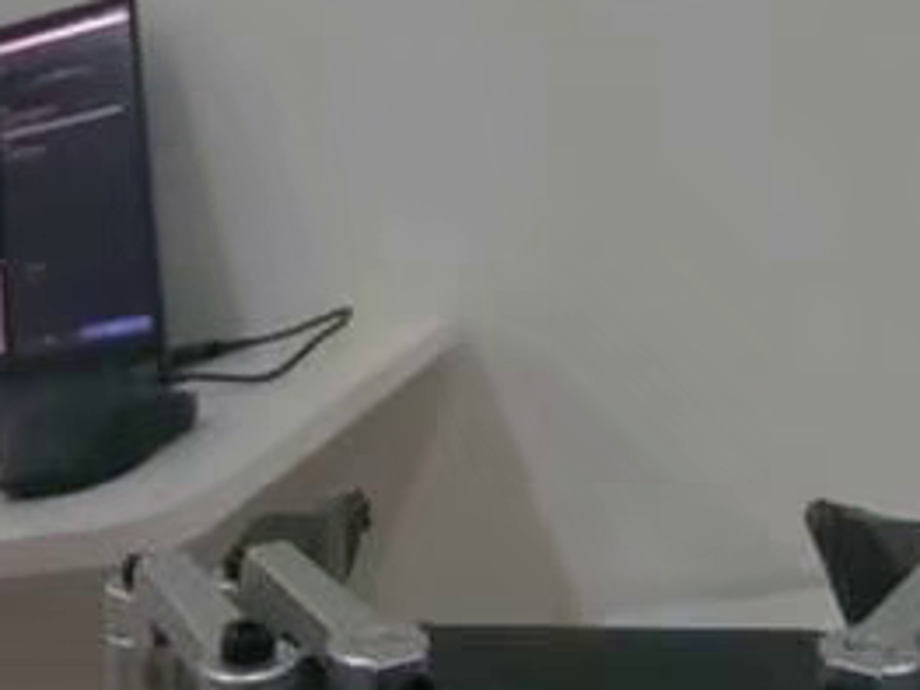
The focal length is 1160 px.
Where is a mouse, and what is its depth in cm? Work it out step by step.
Location: (75, 446)
Endpoints: (3, 463), (194, 421)
Apparent span = √((194 − 3)² + (463 − 421)²) = 196 px
Physical span ≈ 8.7 cm
Depth = focal length × physical span ÷ apparent span = 1160 × 8.7 ÷ 196 = 51.5 cm
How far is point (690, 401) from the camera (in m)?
0.728
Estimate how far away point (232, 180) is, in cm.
77.9
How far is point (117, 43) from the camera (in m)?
0.753
